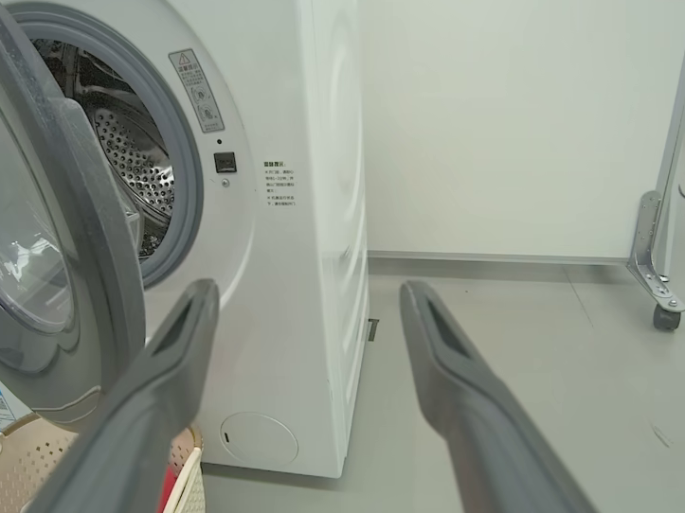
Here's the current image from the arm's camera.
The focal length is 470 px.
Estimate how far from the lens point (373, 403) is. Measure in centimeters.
Estimated at 75cm.
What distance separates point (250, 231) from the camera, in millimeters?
Point (250, 231) sits about 449mm away.
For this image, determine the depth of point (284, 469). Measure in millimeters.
Estimated at 593mm.
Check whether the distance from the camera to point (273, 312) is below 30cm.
no
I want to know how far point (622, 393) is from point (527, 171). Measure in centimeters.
They're about 42cm apart.
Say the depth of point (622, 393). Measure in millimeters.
The camera is 759mm from point (622, 393).
